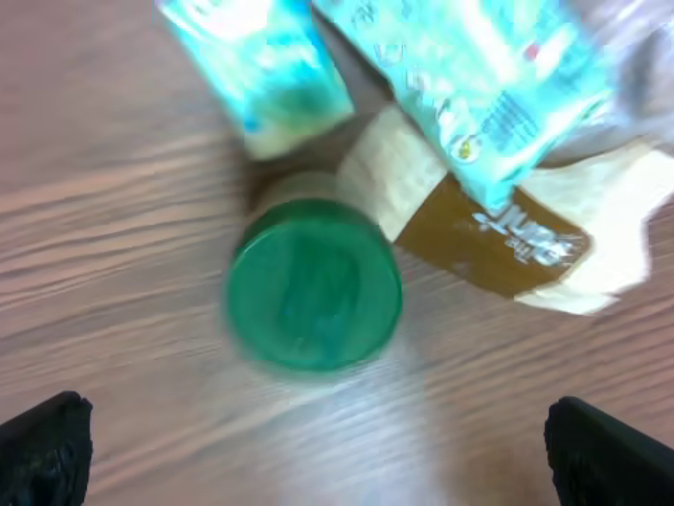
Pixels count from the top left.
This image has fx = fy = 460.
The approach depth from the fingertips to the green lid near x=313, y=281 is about 0.080 metres.
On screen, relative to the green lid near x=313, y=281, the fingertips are lower.
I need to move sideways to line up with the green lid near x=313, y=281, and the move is 0.007 metres left.
